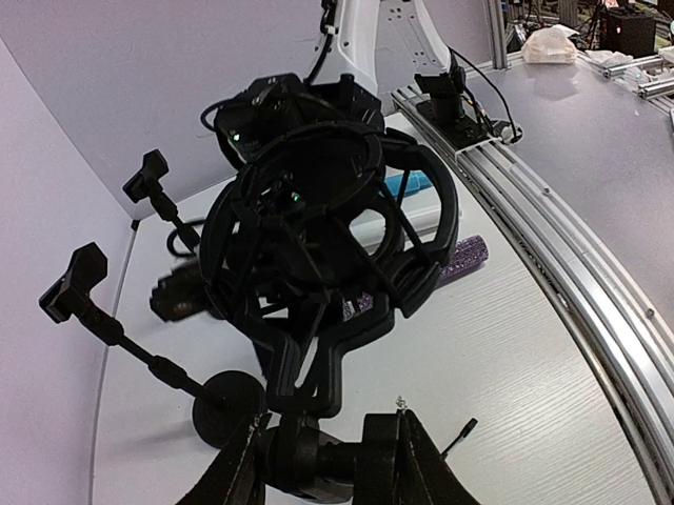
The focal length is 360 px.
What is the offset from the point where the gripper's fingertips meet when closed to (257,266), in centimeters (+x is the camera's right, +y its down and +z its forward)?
(-2.1, -4.6, 1.7)

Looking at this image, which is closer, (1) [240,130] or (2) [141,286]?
(1) [240,130]

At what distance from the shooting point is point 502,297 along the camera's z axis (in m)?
0.41

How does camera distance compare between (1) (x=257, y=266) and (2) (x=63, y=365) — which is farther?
(2) (x=63, y=365)

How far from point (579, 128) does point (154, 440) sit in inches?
35.41

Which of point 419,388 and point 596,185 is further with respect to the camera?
point 596,185

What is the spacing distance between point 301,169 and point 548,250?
413 mm

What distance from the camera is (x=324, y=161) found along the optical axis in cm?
13.4

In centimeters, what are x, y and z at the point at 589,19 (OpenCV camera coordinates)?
(221.4, -191.5, 203.0)

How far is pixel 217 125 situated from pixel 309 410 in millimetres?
216

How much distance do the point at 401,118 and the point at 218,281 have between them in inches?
29.00

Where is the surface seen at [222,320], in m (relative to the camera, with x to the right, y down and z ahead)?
(-0.162, 0.115, 0.534)

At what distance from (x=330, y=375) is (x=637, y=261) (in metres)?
0.49

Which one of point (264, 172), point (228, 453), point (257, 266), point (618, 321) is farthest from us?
point (618, 321)

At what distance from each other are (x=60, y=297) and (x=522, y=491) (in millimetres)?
448

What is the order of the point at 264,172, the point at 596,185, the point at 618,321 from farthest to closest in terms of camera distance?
the point at 596,185
the point at 618,321
the point at 264,172

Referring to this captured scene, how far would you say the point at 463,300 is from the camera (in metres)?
0.43

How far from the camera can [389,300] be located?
0.297 ft

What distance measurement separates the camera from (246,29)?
0.64m

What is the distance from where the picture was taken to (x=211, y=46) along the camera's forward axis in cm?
64.3

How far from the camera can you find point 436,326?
0.42 metres

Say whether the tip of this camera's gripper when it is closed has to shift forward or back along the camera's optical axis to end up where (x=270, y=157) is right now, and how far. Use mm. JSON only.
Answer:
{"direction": "forward", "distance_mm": 41}

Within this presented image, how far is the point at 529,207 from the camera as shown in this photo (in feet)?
1.54

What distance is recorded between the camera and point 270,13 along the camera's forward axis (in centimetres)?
62.3

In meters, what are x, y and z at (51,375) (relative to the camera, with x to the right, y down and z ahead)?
(-0.456, 0.213, 0.445)

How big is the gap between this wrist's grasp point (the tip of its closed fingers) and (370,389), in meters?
0.32

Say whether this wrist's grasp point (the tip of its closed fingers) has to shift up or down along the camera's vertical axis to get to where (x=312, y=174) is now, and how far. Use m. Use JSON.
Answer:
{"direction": "up", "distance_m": 0.080}
